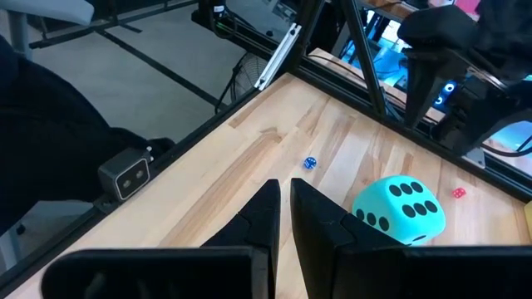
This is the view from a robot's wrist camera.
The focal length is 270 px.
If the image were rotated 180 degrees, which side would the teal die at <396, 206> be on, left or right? left
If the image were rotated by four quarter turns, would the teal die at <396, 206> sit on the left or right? right
